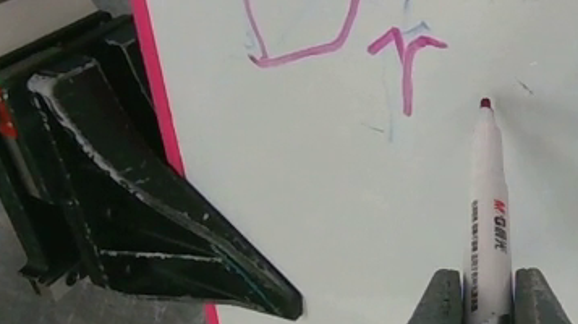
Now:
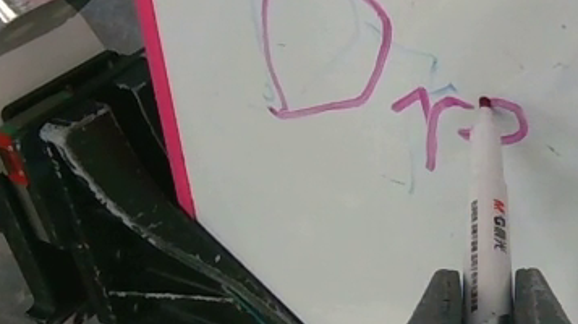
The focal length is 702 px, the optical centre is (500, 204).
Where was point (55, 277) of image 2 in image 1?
[47, 235]
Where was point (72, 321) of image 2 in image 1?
[64, 280]
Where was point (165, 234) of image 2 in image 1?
[153, 190]
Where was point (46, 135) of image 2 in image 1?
[33, 85]
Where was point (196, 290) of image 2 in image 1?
[186, 250]
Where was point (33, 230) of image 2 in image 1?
[23, 185]
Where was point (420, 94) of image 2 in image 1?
[394, 35]
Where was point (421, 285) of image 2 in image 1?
[404, 238]
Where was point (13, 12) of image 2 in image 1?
out of view
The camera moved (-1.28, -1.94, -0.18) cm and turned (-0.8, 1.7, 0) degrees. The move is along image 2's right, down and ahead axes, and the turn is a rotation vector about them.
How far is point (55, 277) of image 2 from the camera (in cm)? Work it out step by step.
Match in image 1: (47, 235)
Lens distortion: small
Corrected for the turn = (47, 235) rotated by (0.8, -1.7, 0) degrees = (17, 226)
Parallax in y = 226 − 277 = -51 px
Pixels from centre = 226 − 204 = 22 px
Depth = (focal length × move down − pixels from centre × move ahead) / parallax = (702 × (-1.94) − 22 × (-0.18)) / (-51) = (-1361.88 − (-3.96)) / (-51) = -1357.92 / (-51) = 26.6 cm
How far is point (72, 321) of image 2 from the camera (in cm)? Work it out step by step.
Match in image 1: (64, 280)
Lens distortion: small
Corrected for the turn = (64, 280) rotated by (0.8, -1.7, 0) degrees = (35, 271)
Parallax in y = 271 − 321 = -50 px
Pixels from centre = 271 − 204 = 67 px
Depth = (focal length × move down − pixels from centre × move ahead) / parallax = (702 × (-1.94) − 67 × (-0.18)) / (-50) = (-1361.88 − (-12.06)) / (-50) = -1349.82 / (-50) = 27.0 cm
